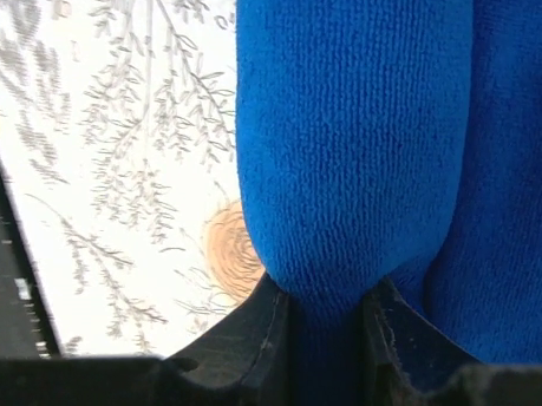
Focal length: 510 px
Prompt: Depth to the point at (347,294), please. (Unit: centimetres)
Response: approximately 11.0 cm

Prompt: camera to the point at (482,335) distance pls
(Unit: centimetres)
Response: approximately 12.9 cm

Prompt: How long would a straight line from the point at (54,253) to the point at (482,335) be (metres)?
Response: approximately 0.184 m

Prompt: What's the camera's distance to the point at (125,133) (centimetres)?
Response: approximately 20.5 cm

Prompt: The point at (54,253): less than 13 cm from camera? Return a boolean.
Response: false

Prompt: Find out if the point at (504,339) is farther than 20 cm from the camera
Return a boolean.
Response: false

